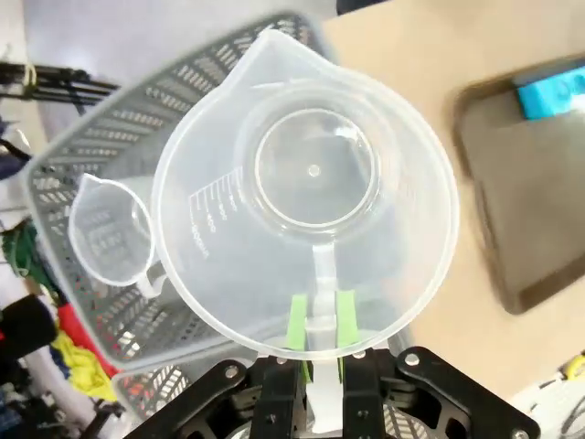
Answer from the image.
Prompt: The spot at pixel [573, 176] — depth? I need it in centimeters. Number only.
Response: 32.6

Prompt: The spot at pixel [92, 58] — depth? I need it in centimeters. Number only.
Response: 118.0

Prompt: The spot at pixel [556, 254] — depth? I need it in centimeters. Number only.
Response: 35.1

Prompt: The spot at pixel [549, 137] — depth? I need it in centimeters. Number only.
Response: 31.9

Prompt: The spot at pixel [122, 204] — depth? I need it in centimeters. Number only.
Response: 33.9

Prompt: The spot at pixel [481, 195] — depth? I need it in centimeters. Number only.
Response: 34.2

